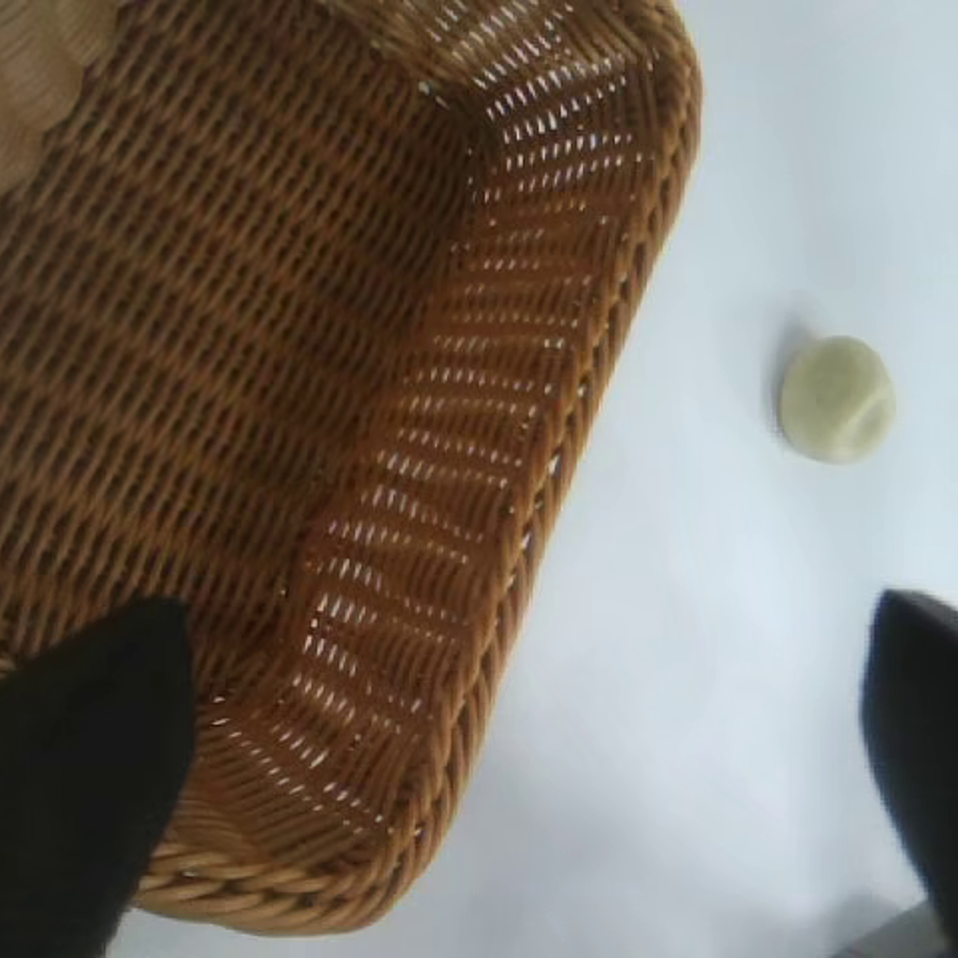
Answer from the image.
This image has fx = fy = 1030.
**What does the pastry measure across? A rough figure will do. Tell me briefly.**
Something like 54 millimetres.

